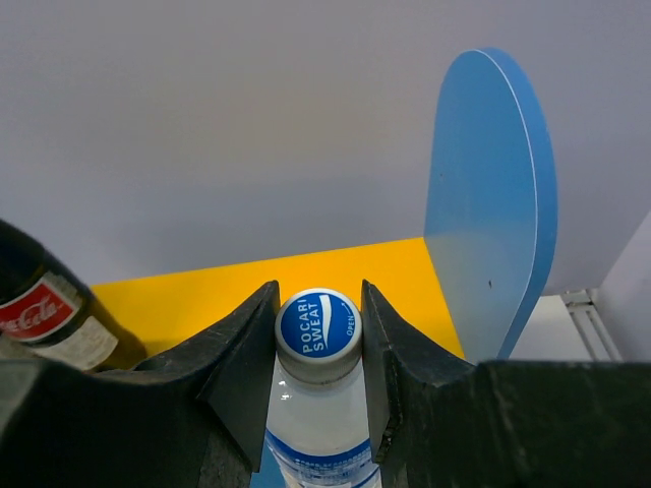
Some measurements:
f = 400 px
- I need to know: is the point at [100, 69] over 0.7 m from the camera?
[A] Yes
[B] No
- [B]
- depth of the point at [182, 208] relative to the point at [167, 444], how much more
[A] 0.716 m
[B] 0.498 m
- [B]
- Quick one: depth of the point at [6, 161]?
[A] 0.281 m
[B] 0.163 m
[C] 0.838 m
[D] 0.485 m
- [D]
